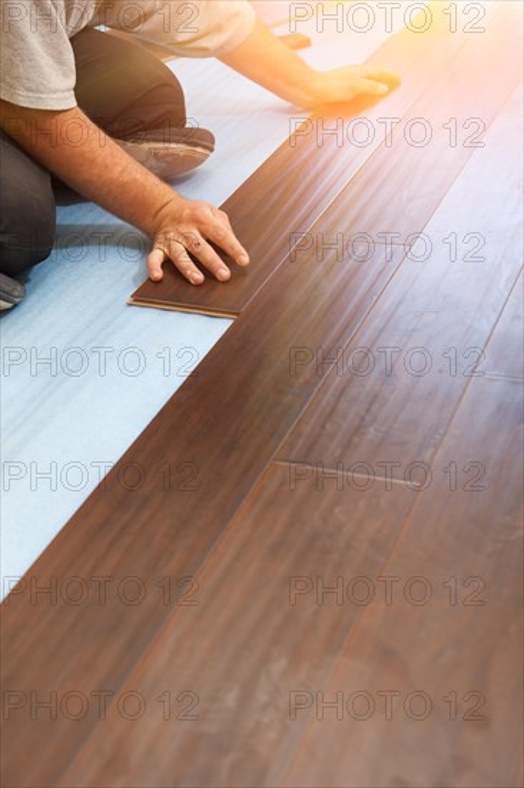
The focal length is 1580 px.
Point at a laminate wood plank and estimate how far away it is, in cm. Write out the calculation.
Position in the image: (302, 181)
Endpoints: (182, 307), (451, 35)
Size in pixels = sqrt((451 - 182)**2 + (307 - 35)**2) = 383 px
True size ~ 70.0 cm
Depth = focal length * true size / size in pixels = 1580 * 70.0 / 383 = 288.8 cm
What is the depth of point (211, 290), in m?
2.585
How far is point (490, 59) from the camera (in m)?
3.351
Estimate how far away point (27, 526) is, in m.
2.189
